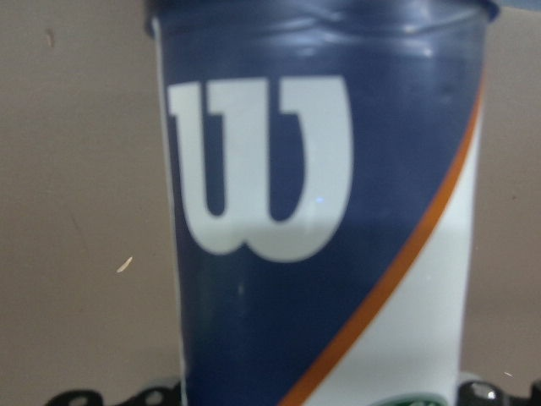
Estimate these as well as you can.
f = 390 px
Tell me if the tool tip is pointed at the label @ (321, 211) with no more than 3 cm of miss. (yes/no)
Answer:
No
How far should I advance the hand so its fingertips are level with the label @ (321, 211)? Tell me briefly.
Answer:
3.1 cm or so.
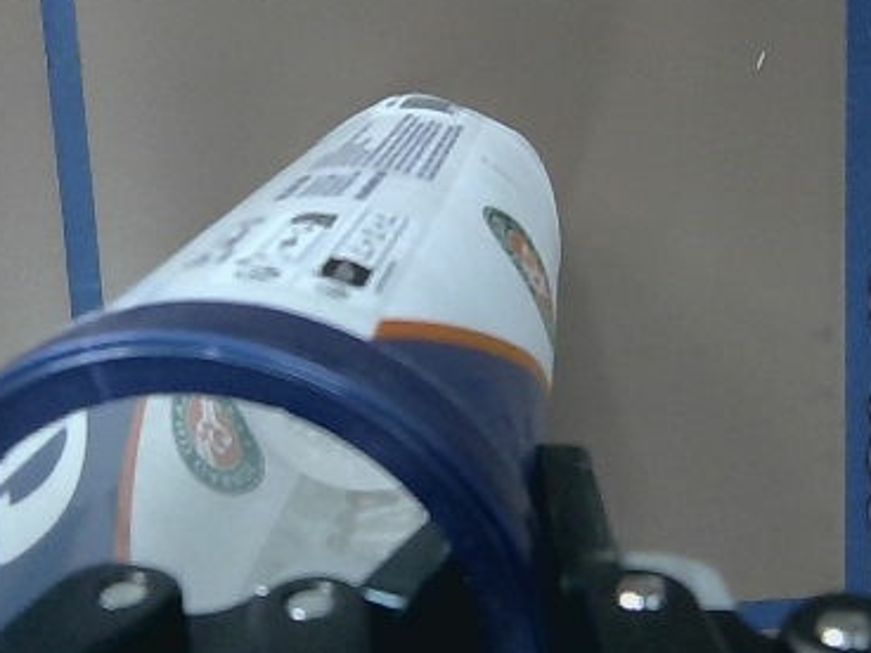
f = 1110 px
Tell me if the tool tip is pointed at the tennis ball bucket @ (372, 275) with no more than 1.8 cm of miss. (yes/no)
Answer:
No
